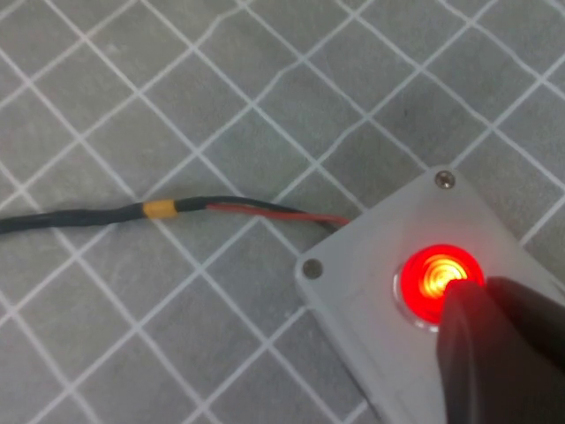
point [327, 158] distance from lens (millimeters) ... 278
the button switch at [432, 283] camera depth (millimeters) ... 172
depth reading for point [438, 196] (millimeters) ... 203
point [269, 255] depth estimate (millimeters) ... 264
